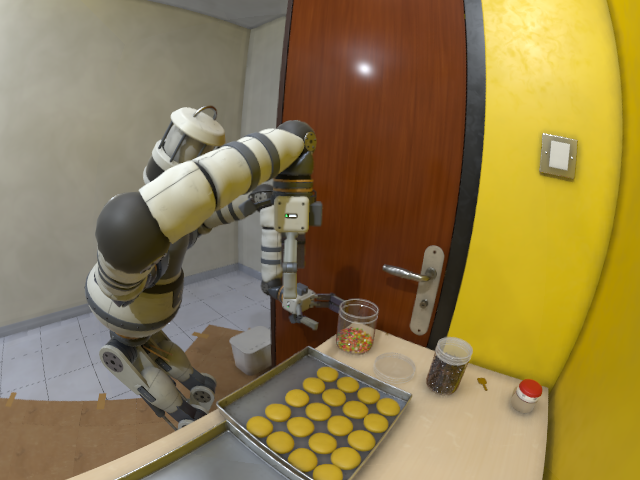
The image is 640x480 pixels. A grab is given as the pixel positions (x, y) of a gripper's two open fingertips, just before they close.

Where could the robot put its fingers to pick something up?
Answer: [[430, 359], [469, 368]]

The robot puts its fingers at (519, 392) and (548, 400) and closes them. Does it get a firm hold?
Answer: No

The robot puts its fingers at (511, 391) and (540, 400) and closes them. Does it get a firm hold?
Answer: Yes

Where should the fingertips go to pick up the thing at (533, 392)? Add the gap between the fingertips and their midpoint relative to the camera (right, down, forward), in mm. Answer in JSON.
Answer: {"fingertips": [[512, 388], [540, 403]], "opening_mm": 81, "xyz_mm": [457, 346, 459]}

